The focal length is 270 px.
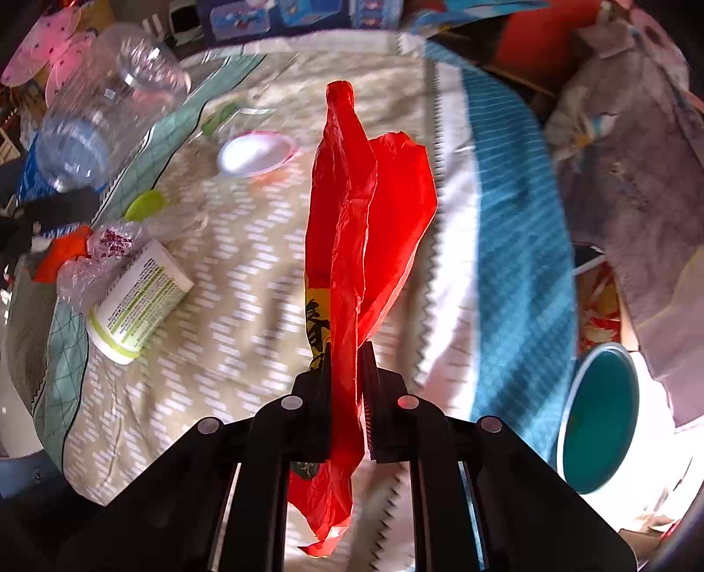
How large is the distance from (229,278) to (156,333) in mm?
77

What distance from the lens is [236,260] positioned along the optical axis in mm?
200

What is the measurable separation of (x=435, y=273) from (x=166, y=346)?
213 mm

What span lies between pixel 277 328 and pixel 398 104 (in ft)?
0.925

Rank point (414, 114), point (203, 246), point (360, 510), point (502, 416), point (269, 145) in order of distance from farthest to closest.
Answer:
point (414, 114) > point (269, 145) > point (203, 246) > point (502, 416) > point (360, 510)

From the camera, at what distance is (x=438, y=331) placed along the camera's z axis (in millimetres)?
179

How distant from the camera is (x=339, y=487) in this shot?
7.6 centimetres

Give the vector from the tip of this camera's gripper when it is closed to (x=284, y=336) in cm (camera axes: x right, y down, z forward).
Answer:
(-4.6, 0.0, 5.3)

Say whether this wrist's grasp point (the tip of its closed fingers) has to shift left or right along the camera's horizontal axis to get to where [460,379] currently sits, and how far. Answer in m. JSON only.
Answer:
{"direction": "right", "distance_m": 0.075}

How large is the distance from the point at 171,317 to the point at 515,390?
0.908 feet

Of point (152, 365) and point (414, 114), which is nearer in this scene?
point (152, 365)

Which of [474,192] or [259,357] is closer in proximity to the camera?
[259,357]

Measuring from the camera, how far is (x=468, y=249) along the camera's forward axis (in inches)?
8.15

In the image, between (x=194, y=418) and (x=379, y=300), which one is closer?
(x=379, y=300)

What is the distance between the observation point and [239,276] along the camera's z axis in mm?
196

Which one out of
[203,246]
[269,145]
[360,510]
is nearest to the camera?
[360,510]

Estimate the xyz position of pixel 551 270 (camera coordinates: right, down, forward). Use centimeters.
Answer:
(20.8, -1.3, 21.9)

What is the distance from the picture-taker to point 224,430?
63 millimetres

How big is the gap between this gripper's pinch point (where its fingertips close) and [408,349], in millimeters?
63

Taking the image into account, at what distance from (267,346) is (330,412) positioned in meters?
0.118

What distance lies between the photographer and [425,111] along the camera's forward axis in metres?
0.260

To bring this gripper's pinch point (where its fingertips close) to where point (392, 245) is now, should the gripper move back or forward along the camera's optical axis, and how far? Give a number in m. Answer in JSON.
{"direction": "back", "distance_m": 0.026}

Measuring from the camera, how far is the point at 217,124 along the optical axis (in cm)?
21.6

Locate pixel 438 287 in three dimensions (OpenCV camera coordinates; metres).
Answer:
(0.066, 0.003, 0.189)

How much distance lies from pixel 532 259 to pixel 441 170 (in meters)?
0.127

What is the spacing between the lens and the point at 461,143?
250mm

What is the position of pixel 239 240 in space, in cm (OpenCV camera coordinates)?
(-8.8, -3.5, 20.6)
